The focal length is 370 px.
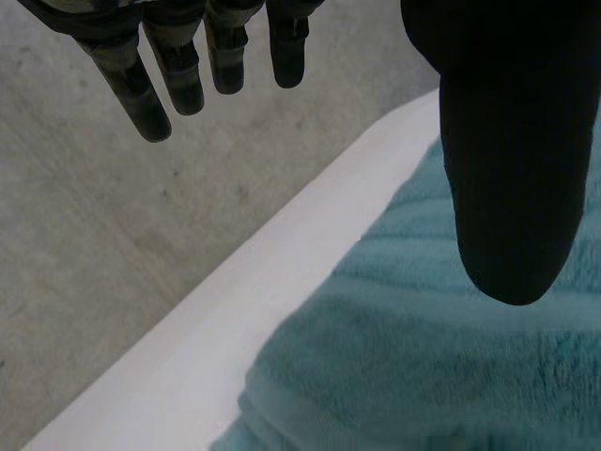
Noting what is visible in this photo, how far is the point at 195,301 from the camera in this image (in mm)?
548

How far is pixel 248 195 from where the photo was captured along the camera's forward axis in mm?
687

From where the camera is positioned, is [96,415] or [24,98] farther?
[24,98]

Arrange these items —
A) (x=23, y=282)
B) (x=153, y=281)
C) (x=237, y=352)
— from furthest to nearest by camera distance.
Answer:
(x=153, y=281) > (x=23, y=282) > (x=237, y=352)

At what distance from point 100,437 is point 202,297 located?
22.0 centimetres

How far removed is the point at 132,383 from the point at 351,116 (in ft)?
2.271

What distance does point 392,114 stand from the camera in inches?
34.18

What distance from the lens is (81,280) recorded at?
1.730 ft

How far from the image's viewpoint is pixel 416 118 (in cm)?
70.7

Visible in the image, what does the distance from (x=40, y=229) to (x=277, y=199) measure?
1.262ft

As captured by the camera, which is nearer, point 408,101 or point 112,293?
point 112,293

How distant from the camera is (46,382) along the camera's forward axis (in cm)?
49.3

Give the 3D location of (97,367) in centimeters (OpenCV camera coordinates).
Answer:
(-29.4, 20.0, 52.6)

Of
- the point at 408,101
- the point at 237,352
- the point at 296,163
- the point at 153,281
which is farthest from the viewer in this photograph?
the point at 408,101

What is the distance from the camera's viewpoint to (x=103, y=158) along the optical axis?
56.0 centimetres

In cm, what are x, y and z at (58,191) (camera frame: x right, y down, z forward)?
(-34.8, -5.4, 52.4)

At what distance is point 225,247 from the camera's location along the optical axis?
652 millimetres

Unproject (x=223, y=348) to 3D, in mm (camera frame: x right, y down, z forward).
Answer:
(-74, 115, 353)

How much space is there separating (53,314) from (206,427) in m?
0.364

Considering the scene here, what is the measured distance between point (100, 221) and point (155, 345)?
207mm

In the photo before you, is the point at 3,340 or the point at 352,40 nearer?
the point at 3,340

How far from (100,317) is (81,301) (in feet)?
0.114

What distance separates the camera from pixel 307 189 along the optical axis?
2.413ft
